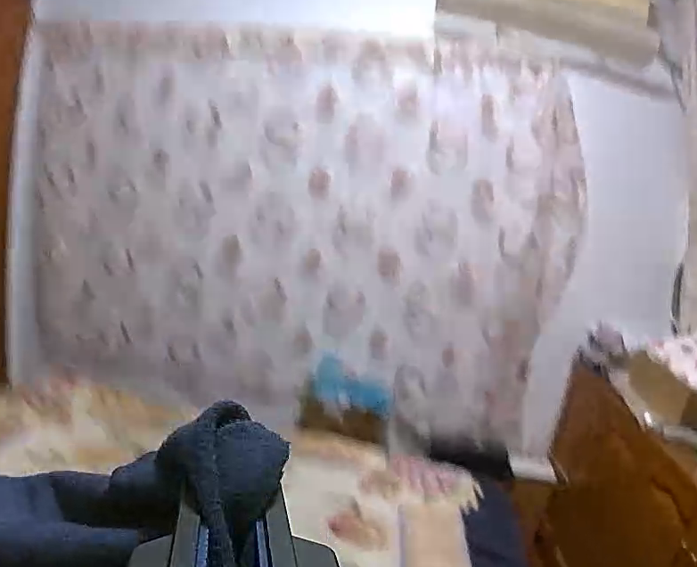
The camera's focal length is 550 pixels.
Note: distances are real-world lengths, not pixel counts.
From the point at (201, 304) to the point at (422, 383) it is 0.92 meters.
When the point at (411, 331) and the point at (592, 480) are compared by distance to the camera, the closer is the point at (592, 480).
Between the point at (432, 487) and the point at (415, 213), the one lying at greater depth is the point at (415, 213).
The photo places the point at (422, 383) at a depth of 2.12 meters.
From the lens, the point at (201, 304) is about 2.16 meters away.
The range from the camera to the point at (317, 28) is 2.00 meters.
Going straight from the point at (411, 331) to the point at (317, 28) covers 1.21 meters.
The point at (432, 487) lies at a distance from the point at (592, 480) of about 0.66 meters.
